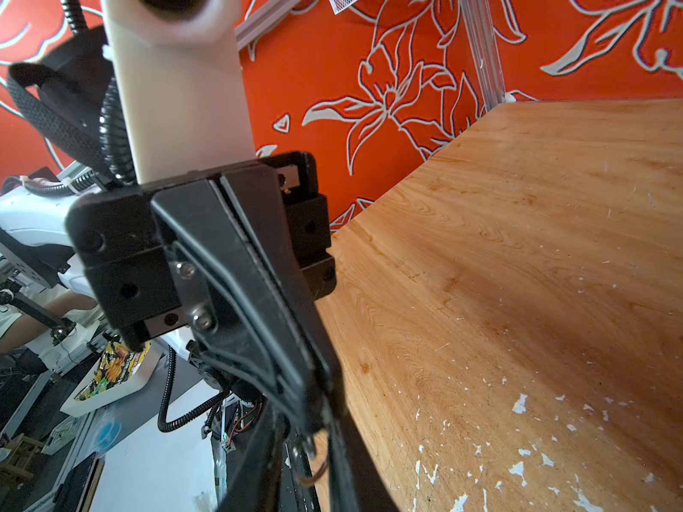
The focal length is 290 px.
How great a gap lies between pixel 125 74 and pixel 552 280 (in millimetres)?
444

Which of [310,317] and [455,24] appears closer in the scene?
[310,317]

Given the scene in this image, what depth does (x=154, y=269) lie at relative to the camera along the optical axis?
0.101 m

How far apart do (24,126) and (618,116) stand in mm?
1027

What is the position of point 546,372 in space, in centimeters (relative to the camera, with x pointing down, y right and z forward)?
(10.8, 20.0, 31.8)

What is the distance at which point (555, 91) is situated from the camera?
0.652m

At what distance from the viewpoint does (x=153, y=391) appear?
2.015ft

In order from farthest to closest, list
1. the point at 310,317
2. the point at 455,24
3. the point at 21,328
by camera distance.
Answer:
the point at 21,328
the point at 455,24
the point at 310,317

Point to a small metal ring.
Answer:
(307, 470)

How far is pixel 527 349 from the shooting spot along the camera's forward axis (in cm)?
34.0

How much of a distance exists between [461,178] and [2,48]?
852 millimetres

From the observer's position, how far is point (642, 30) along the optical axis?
1.628ft

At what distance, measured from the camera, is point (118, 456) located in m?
0.523

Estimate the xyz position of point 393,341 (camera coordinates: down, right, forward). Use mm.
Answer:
(112, 69, 421)

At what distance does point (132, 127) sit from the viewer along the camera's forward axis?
0.090m

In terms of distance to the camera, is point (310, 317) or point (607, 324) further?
point (607, 324)

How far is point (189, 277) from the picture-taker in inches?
3.72

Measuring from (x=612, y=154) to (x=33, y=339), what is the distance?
1825 millimetres
